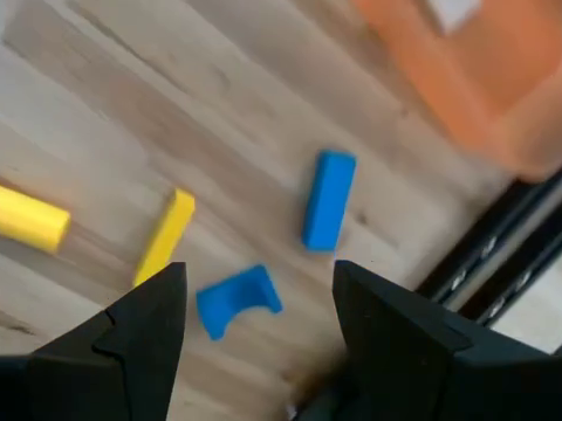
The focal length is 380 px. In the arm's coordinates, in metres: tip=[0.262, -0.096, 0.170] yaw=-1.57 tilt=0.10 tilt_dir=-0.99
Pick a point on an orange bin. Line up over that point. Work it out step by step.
Orange bin: at (498, 66)
Spot straight below the gripper: (221, 163)
Offset right in the picture ≈ 0.214 m
Offset up in the picture ≈ 0.071 m
Picture right, in the arm's axes = (cos(yaw), sin(yaw)) = (cos(-1.57), sin(-1.57)) = (0.001, -1.000)
Picture up, in the arm's axes = (-sin(yaw), cos(yaw)) = (1.000, 0.001)
Move = offset right × picture right + offset up × picture up = 0.214 × (0.001, -1.000) + 0.071 × (1.000, 0.001) = (0.071, -0.214) m
Target = tip + move = (0.262, -0.096) + (0.071, -0.214) = (0.333, -0.310) m
Distance to move = √(0.071² + (-0.214)²) = 0.225 m
Already lined up (within 0.02 m)? 0.225 ≥ 0.02, so no
